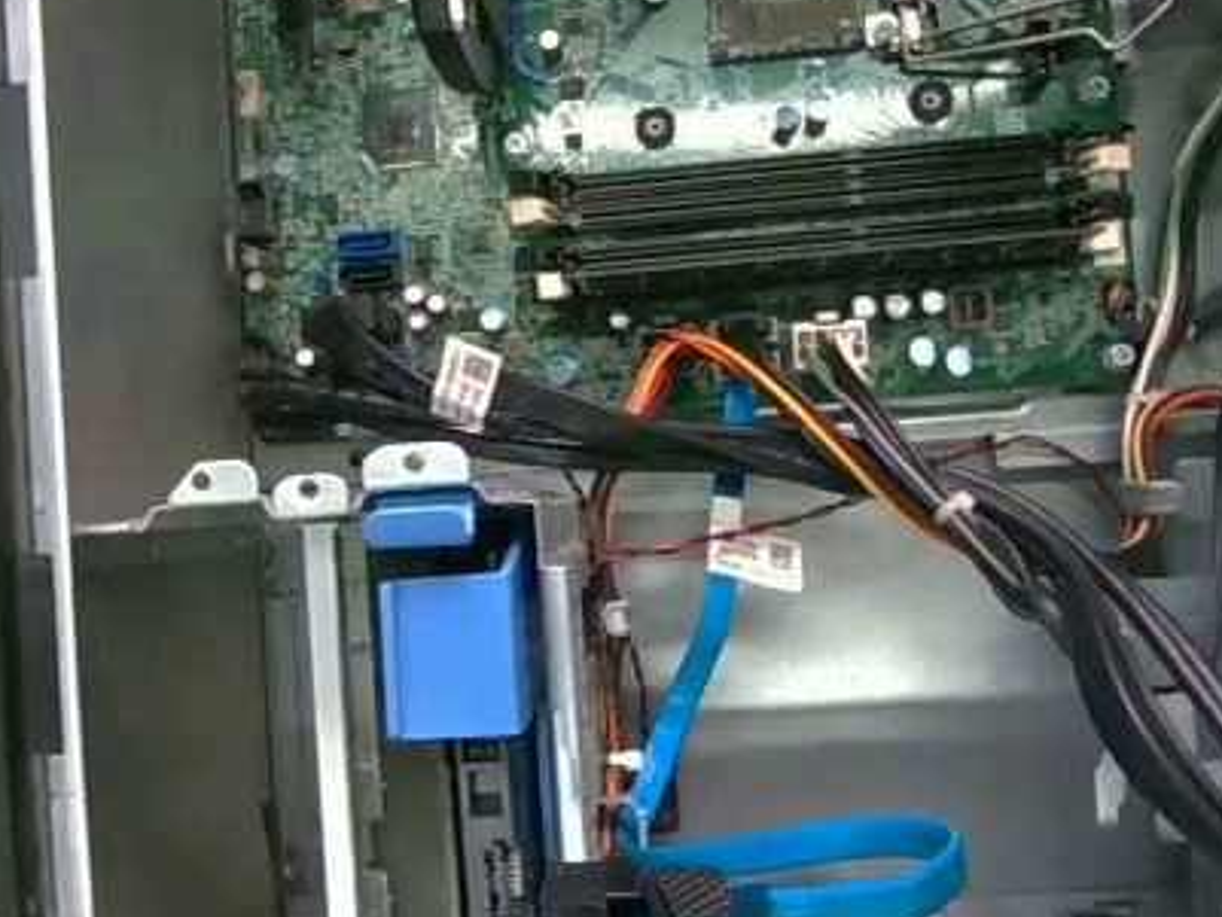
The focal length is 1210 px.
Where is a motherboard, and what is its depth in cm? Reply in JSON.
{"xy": [650, 22], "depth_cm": 34.3}
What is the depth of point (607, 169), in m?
0.343
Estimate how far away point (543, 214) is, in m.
0.325
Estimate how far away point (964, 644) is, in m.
0.347
